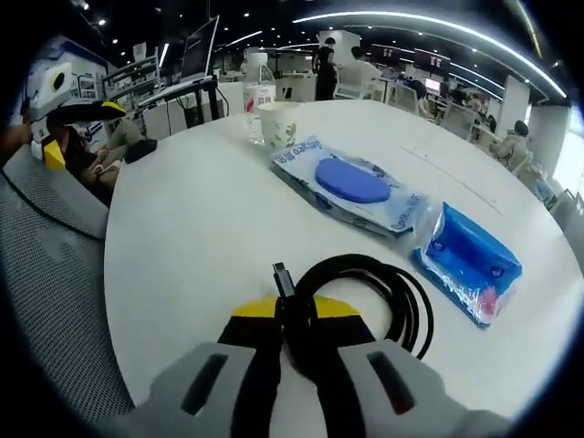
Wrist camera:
1. Say which is more distant from the camera: the round blue lid at (352, 182) or pixel (449, 229).
The round blue lid at (352, 182).
2. How far away does pixel (287, 190) sit from the point where this was shot, in cm?
23.9 centimeters.
3. Which has the lower depth value, pixel (342, 72) or pixel (310, 213)?
Pixel (310, 213).
